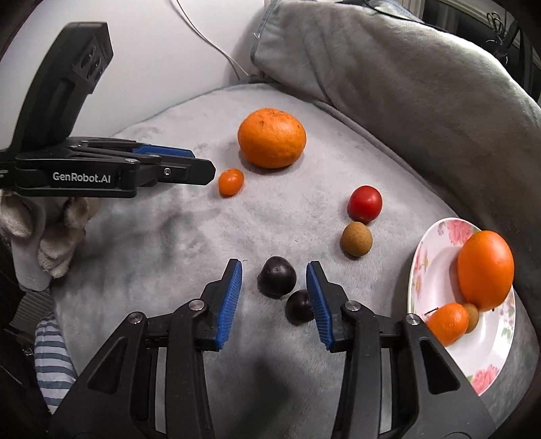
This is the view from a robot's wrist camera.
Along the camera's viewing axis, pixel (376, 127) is 0.257 meters out.
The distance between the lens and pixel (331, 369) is 0.106 meters.
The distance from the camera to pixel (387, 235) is 0.173 meters.
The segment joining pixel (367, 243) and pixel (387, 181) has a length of 0.109 meters.
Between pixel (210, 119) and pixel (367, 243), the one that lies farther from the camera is pixel (210, 119).
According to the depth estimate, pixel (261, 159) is 0.200 meters from the camera.
